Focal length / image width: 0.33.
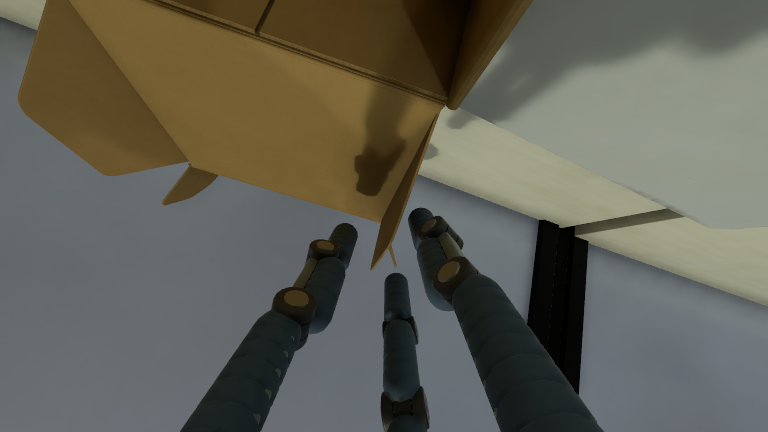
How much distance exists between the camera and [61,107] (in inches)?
5.45

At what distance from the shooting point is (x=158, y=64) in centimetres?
13.0

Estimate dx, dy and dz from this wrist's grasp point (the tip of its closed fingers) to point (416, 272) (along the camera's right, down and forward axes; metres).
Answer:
(0.041, 0.050, 0.193)

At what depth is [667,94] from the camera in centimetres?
14.9

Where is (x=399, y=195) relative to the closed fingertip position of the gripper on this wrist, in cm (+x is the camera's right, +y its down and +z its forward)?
(0.7, -3.6, -0.7)

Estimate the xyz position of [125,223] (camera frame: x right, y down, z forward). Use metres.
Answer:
(-0.269, 0.008, 0.284)

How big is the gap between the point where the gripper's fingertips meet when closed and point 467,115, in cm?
15.8

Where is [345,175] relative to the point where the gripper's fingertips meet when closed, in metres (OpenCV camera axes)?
(-0.027, -0.050, 0.014)

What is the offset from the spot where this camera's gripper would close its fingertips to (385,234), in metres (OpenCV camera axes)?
(-0.001, -0.012, 0.004)

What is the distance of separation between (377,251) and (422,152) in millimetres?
83

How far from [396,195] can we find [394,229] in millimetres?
40

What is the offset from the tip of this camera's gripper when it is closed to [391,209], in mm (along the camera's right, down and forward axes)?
(3, -28, 12)

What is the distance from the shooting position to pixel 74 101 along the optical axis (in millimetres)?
139

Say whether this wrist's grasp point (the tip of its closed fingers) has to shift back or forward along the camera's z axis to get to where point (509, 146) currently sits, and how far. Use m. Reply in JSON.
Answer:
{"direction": "forward", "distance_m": 0.107}

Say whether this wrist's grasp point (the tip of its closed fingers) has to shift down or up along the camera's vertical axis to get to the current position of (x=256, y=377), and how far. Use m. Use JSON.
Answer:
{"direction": "down", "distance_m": 0.016}

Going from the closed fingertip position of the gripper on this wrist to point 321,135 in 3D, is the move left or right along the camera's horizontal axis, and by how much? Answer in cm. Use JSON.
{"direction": "left", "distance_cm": 3.6}

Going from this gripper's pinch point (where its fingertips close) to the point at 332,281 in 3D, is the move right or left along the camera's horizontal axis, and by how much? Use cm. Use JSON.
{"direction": "left", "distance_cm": 2.4}

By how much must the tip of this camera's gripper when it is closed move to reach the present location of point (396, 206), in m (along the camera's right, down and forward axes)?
(0.005, -0.029, -0.008)

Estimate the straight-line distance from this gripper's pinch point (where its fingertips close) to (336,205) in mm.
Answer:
76

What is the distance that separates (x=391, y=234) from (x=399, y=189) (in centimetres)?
3.5
